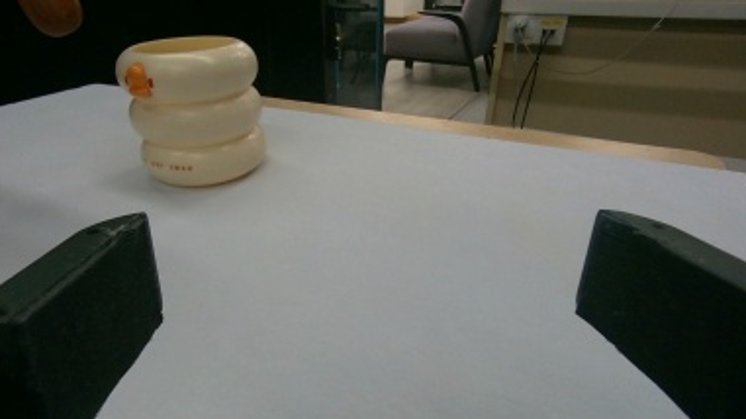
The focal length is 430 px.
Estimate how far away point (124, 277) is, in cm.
7.6
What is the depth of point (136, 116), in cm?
31.5
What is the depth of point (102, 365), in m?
0.07
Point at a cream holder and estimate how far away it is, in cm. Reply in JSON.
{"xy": [192, 110], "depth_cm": 30.4}
